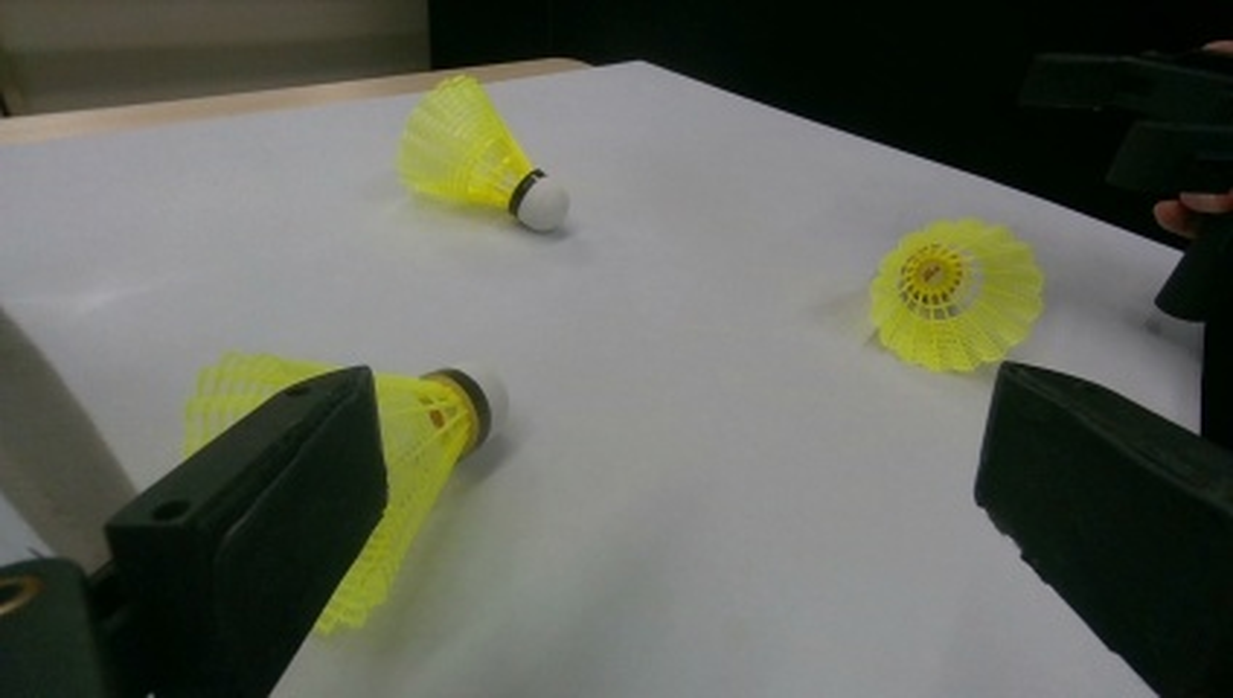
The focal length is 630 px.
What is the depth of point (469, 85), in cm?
30.7
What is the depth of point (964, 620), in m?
0.18
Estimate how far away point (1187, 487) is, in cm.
6.2
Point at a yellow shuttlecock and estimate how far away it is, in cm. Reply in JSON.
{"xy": [961, 280], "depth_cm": 29.4}
